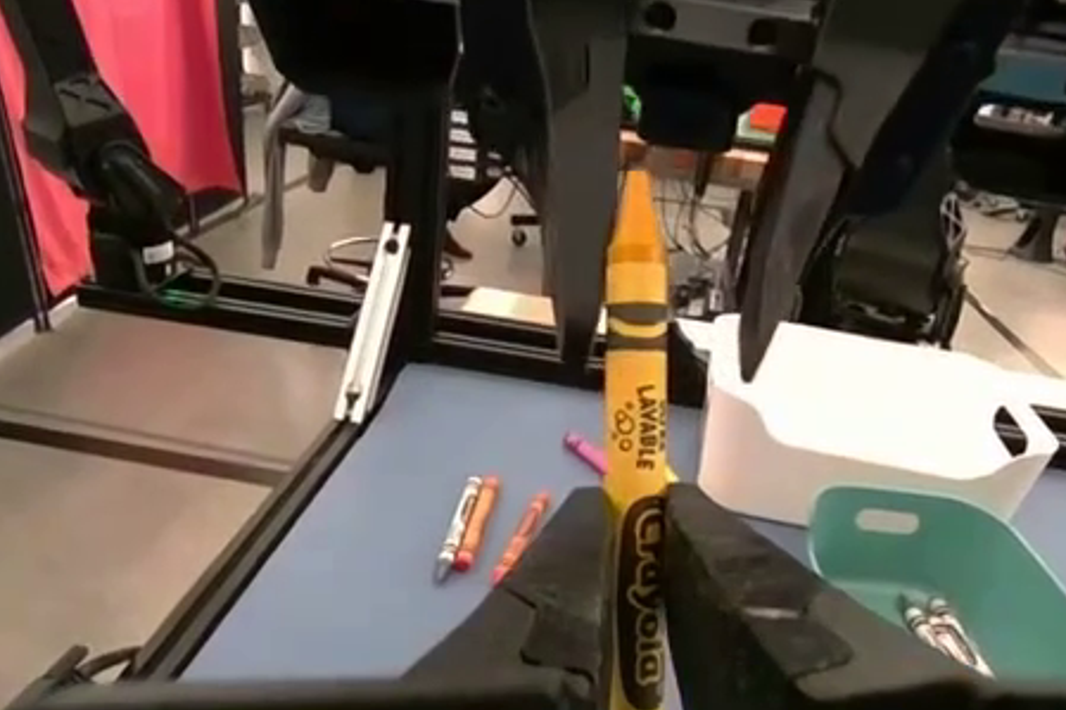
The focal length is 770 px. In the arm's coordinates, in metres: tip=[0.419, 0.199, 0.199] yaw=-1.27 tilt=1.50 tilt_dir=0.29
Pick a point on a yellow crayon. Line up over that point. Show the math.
Yellow crayon: pixel (627, 388)
Where the gripper would land: (629, 536)
Gap right in the picture ~ -0.003 m
Gap up in the picture ~ 0.001 m
Picture right, in the arm's axes = (cos(yaw), sin(yaw)) = (cos(-1.27), sin(-1.27)) = (0.296, -0.955)
Picture up, in the arm's axes = (-sin(yaw), cos(yaw)) = (0.955, 0.296)
Move = gap right * picture right + gap up * picture up = -0.003 * (0.296, -0.955) + 0.001 * (0.955, 0.296) = (0.000, 0.003) m
Goal = tip + move = (0.419, 0.199) + (0.000, 0.003) = (0.419, 0.202) m
Length of the move = sqrt(0.000**2 + 0.003**2) = 0.003 m
Lined up before the move (within 0.02 m)? 0.003 < 0.02, so yes
